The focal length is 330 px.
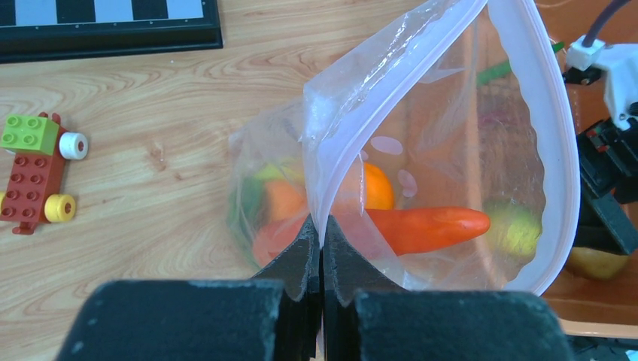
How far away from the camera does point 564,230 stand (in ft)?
0.392

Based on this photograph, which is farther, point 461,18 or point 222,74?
point 222,74

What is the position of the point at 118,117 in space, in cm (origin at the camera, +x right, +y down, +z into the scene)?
(-22.7, -7.2, 35.4)

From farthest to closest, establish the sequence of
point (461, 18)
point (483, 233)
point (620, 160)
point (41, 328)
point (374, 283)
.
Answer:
point (41, 328)
point (620, 160)
point (483, 233)
point (461, 18)
point (374, 283)

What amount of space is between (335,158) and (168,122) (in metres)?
0.315

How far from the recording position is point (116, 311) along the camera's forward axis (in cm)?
3.2

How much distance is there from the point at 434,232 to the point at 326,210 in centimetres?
7.5

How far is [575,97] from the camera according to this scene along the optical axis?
42.7cm

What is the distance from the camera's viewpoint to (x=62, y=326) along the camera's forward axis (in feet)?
0.999

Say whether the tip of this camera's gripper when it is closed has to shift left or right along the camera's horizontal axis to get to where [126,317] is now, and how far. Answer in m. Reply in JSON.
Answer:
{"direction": "left", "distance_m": 0.018}

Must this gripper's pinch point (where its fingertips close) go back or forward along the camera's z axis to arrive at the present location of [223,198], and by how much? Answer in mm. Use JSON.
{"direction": "forward", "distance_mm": 205}

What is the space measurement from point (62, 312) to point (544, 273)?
39.2 cm

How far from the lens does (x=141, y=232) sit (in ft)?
1.094

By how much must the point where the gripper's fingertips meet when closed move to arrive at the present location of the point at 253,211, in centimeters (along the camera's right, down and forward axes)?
(-7.5, 1.3, 20.1)

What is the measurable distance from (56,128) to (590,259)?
57.3 centimetres

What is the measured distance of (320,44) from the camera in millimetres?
415

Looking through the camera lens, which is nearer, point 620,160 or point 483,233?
point 483,233

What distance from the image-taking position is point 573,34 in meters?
0.418

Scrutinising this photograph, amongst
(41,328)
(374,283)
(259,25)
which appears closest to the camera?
(374,283)

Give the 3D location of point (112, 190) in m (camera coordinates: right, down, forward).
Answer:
(-0.222, 0.007, 0.337)

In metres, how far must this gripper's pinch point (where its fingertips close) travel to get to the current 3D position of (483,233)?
0.077

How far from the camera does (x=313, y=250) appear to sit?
10.2 centimetres

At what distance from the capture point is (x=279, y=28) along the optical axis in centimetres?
41.0

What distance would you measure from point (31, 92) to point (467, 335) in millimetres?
467

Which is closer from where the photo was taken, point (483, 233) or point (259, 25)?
point (483, 233)

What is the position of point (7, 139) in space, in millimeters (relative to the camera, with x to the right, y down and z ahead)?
(-283, -39, 287)

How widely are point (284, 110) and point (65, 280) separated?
28.1 centimetres
